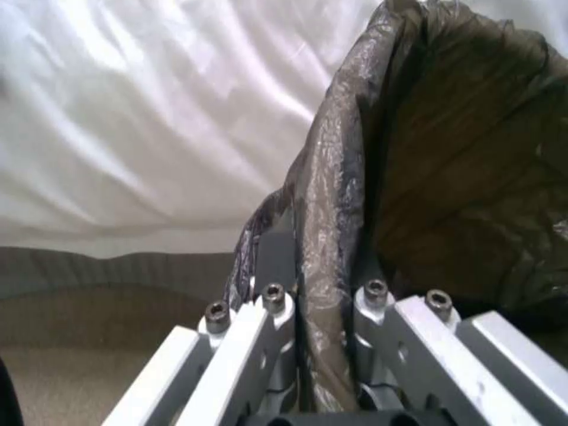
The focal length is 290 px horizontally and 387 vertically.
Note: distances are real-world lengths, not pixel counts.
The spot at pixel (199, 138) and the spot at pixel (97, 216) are 142 millimetres apart.
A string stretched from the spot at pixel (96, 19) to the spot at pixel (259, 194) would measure 191 millimetres.
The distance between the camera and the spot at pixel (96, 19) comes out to 255 millimetres.
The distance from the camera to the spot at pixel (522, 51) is 148 millimetres.
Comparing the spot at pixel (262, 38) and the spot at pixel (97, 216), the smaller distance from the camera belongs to the spot at pixel (262, 38).
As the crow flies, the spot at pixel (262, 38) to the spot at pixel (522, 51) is 198 millimetres.
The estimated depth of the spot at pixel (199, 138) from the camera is 290 millimetres.
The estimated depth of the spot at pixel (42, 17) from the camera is 252 millimetres.
